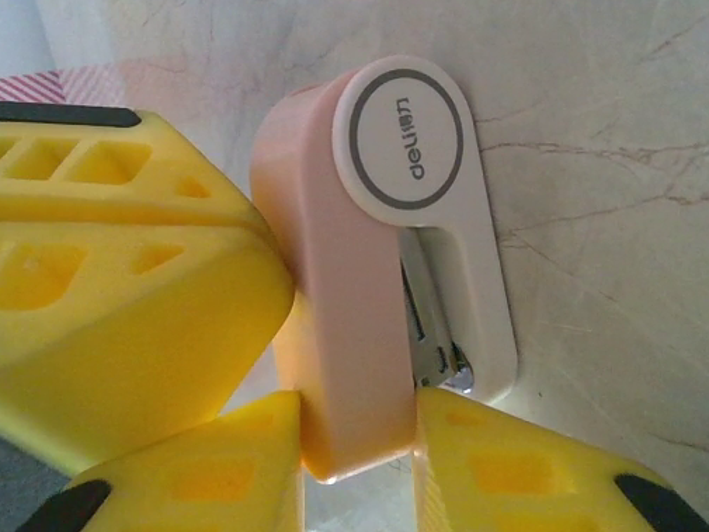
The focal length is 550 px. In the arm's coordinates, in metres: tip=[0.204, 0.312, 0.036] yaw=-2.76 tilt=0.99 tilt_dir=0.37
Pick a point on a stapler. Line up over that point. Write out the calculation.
Stapler: pixel (376, 223)
Where the gripper would land: (478, 356)
Gap right in the image ≈ -0.002 m
Gap up in the image ≈ 0.034 m
Image right, in the arm's axes = (cos(yaw), sin(yaw)) = (cos(-2.76), sin(-2.76)) = (-0.928, -0.372)
Image up, in the arm's axes = (-sin(yaw), cos(yaw)) = (0.372, -0.928)
Move = gap right * image right + gap up * image up = -0.002 * (-0.928, -0.372) + 0.034 * (0.372, -0.928) = (0.015, -0.031) m
Target = tip + move = (0.204, 0.312) + (0.015, -0.031) = (0.219, 0.281) m
Length of the move = sqrt(0.015^2 + (-0.031)^2) = 0.034 m
Already lined up (within 0.02 m)? 0.034 >= 0.02, so no
